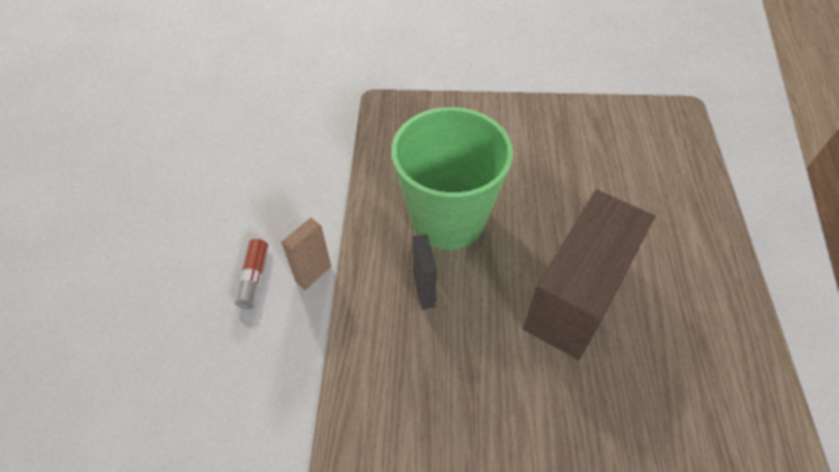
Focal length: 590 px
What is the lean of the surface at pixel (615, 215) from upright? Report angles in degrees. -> 90
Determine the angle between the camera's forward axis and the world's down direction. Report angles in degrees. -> 35
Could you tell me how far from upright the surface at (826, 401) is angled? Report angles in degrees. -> 90
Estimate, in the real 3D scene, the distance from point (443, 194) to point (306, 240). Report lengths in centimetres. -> 9.3
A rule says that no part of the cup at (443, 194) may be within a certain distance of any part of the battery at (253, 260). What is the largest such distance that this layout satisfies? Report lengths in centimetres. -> 10.4
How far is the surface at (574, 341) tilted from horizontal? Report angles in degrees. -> 90
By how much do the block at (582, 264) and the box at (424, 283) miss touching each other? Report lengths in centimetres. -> 6.0
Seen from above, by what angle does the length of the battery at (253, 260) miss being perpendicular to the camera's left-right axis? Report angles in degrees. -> 3
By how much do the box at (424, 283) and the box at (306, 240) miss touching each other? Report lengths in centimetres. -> 5.9
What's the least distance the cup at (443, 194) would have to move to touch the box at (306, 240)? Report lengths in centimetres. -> 5.8
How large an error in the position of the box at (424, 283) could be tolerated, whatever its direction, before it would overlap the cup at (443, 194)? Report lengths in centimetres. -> 1.5
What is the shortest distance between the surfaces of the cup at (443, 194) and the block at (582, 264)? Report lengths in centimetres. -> 5.2
